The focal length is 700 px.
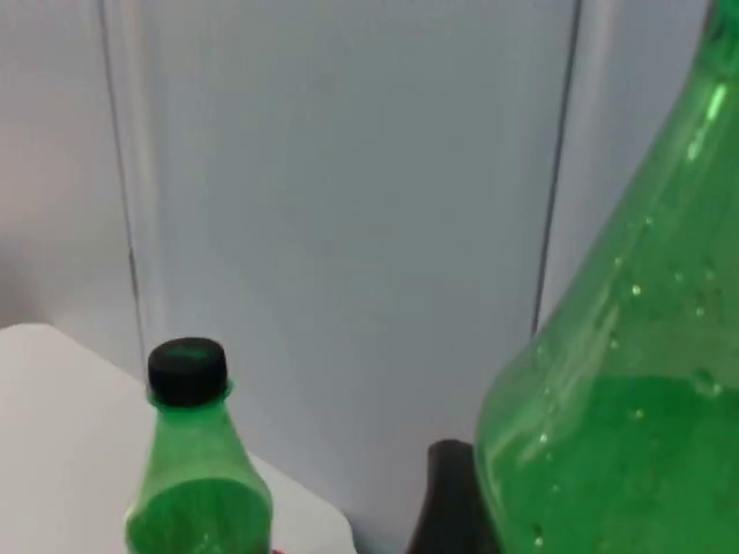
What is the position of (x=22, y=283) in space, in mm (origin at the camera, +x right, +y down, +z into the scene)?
(-395, -16, 812)

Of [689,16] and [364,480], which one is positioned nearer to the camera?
[689,16]

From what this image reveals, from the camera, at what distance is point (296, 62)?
0.441 meters

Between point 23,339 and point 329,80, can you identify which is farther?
point 23,339

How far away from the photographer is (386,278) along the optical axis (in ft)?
1.456

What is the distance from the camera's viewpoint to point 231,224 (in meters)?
0.532

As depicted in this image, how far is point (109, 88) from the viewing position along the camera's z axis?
583mm

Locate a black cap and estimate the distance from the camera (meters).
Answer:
(187, 369), 0.268 meters

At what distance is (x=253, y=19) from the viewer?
1.485ft

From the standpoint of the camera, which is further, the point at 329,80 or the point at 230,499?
the point at 329,80

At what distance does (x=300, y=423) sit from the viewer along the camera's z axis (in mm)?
546

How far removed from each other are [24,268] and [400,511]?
0.537 meters

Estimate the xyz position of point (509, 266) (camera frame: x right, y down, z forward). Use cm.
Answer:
(7.6, -1.7, 38.0)

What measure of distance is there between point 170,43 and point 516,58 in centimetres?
28.3

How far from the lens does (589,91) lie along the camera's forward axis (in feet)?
1.067

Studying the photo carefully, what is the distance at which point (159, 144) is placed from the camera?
1.840 ft

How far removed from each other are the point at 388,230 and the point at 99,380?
0.436 metres

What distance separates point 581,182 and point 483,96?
69 mm
